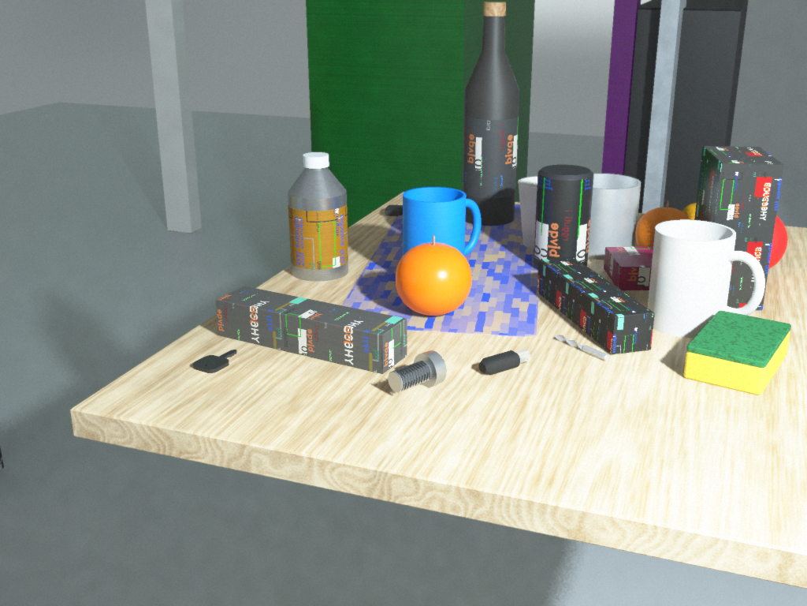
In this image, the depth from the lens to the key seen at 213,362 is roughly 0.871 m.
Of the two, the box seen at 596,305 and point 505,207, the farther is point 505,207.
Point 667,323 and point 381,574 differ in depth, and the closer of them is point 667,323.
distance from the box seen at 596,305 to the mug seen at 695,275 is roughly 0.102 m
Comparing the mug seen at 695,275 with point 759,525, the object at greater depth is the mug seen at 695,275.
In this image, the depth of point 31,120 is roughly 6.114 m.
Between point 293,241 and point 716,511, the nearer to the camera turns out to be point 716,511.
